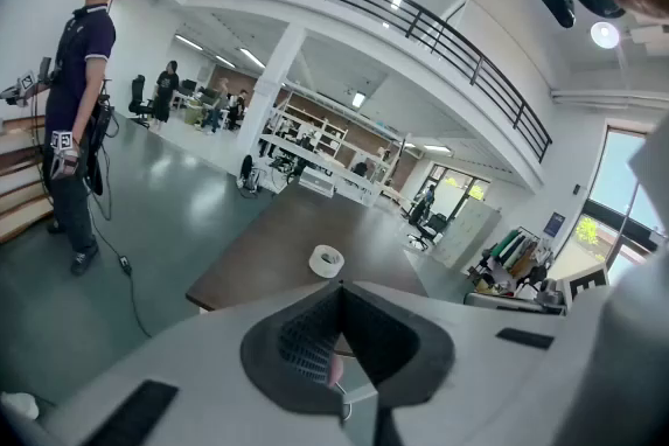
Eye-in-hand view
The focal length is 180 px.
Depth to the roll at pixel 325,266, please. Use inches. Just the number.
21.4

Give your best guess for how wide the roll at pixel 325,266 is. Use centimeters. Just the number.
10.4

